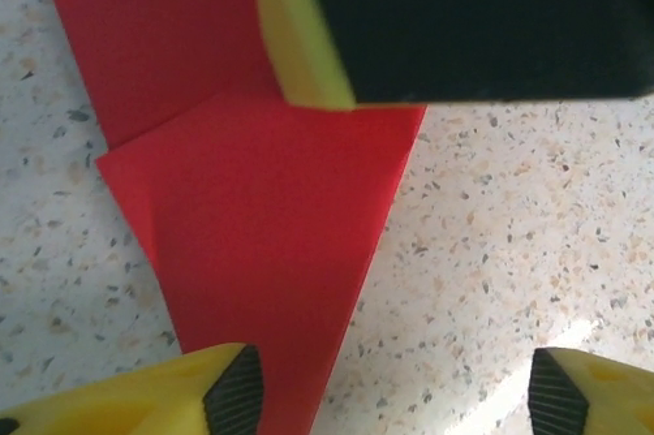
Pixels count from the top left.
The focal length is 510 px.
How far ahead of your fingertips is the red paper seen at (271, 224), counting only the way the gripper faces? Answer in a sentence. The remaining forward travel before the fingers are even with the red paper seen at (271, 224) is 1.9 inches.
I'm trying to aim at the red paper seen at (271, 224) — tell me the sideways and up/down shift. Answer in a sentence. Aiming the tool tip at the red paper seen at (271, 224) without moving forward requires 1.3 inches left and 0.1 inches up.
